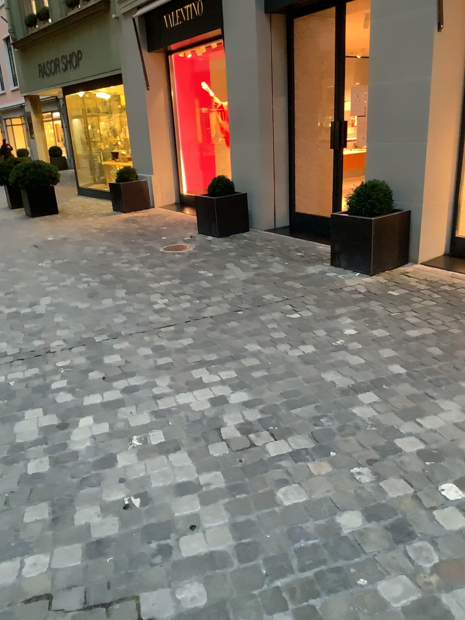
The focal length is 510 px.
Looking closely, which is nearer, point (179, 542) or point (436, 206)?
point (179, 542)

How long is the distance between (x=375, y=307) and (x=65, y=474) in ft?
8.18

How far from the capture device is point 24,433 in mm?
2455

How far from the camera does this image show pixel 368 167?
195 inches

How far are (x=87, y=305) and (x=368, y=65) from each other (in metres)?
3.28

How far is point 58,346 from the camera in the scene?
3.48m

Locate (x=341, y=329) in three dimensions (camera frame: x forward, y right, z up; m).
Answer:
(3.42, 0.73, -0.17)

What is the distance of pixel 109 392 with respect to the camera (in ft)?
9.12

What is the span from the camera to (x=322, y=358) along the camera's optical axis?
3018mm

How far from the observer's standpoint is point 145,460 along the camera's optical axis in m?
2.18

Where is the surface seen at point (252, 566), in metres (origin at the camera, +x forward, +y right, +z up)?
(1.62, 0.06, -0.83)

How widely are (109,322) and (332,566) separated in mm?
2647

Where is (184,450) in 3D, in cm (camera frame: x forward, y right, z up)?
(223, -21, -64)

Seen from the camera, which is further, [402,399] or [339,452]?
[402,399]

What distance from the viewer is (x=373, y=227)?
450 cm

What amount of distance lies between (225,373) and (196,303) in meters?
1.30

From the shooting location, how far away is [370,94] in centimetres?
468

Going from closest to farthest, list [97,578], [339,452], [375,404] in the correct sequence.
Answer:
[97,578], [339,452], [375,404]

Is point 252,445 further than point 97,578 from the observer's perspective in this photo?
Yes

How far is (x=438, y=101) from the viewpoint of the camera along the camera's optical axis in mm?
4359

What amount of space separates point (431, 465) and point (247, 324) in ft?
5.88

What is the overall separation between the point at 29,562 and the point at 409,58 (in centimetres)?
456

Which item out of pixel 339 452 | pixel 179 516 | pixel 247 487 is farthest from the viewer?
pixel 339 452
